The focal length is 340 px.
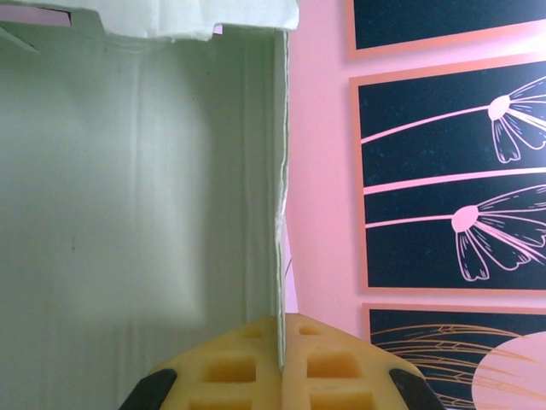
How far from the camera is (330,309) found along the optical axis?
22.53 inches

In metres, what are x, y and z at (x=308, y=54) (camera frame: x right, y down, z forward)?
(0.046, -0.198, 0.431)

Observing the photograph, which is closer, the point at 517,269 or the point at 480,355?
the point at 517,269

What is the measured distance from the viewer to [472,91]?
16.09 inches

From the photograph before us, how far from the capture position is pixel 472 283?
50.1 cm

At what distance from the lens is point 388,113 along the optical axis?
438 millimetres

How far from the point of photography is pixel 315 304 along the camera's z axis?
0.574 metres

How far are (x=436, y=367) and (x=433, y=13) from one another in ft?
1.771

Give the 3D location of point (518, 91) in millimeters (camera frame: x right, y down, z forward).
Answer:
(293, -139, 398)

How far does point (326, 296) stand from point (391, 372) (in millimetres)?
521

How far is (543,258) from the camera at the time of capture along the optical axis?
465 millimetres

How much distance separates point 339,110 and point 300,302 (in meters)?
0.321

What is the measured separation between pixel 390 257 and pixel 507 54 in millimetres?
298

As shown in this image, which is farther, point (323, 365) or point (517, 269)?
point (517, 269)

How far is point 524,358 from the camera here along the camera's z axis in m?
0.529

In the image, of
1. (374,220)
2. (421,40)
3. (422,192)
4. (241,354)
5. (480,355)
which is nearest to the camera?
(241,354)

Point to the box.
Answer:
(128, 213)

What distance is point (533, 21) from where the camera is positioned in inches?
14.61
